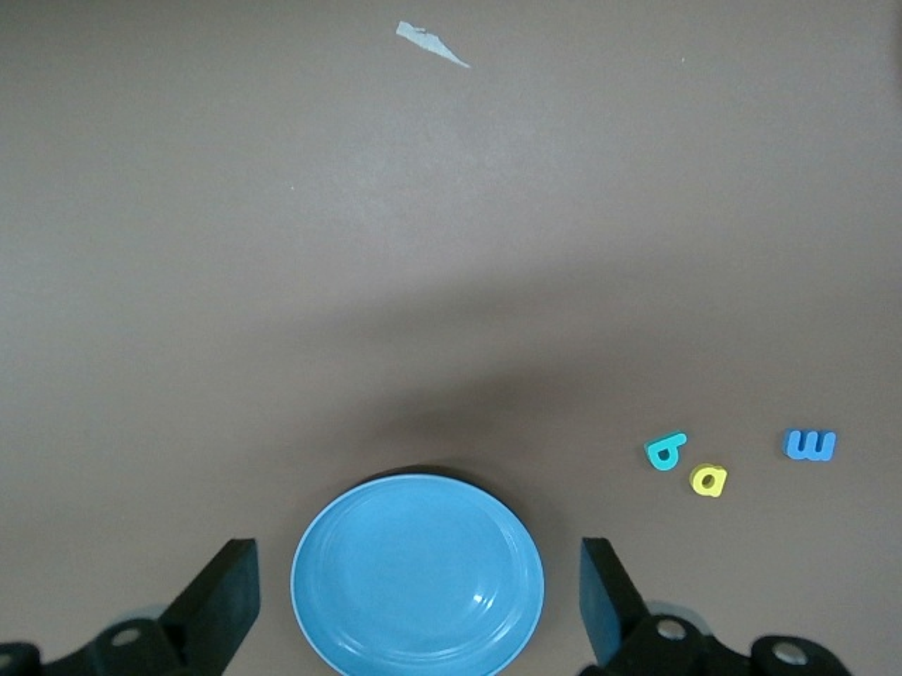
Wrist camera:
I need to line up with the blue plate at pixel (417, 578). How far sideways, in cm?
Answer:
Left by 2.1cm.
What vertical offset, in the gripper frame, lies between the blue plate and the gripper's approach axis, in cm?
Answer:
Down by 15.3cm.
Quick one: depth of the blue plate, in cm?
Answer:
About 44.4cm.
